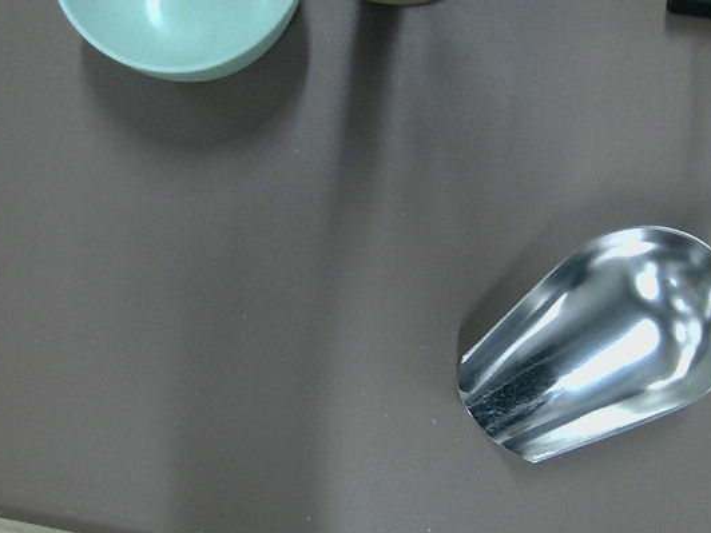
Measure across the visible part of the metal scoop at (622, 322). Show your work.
Physical size ≈ 9.7 cm
Edges: (590, 242), (659, 414)
Apparent size = √((659 − 590)² + (414 − 242)²) = 185 px
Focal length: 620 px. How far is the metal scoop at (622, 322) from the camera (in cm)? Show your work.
Distance from the camera = focal length × physical size / apparent size = 620 × 9.7 / 185 = 32.5 cm
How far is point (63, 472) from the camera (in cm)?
36.9
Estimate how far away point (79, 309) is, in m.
0.37
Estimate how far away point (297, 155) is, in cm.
36.2
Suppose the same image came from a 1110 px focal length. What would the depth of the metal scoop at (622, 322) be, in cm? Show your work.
Distance from the camera = focal length × physical size / apparent size = 1110 × 9.7 / 185 = 58.2 cm
